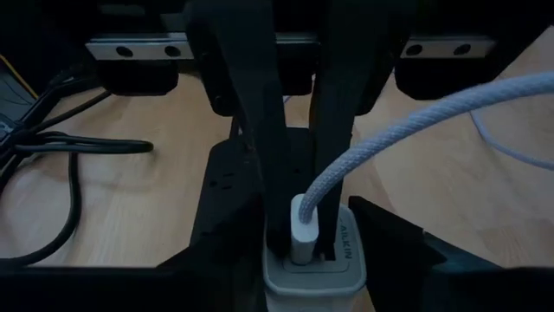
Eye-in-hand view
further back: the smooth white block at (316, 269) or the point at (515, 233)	The point at (515, 233).
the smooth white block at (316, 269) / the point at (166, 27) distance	11.1cm.
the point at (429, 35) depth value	11.1cm.
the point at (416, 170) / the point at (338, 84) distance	16.9cm.
